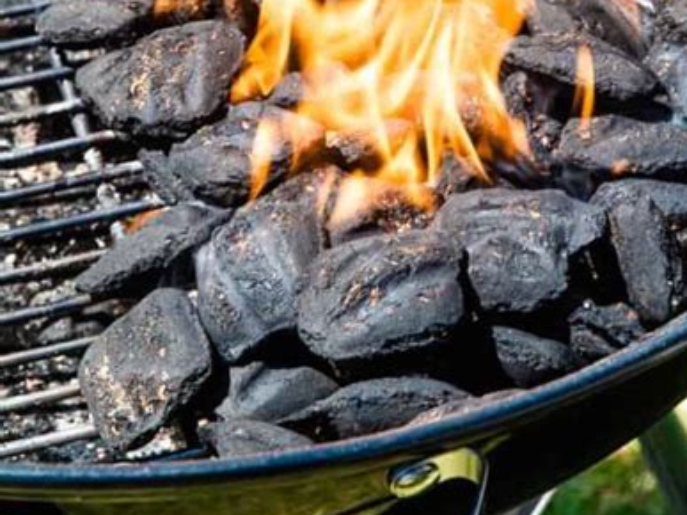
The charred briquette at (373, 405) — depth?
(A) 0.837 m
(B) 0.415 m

A

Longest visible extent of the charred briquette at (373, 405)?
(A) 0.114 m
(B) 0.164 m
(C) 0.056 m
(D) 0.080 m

C

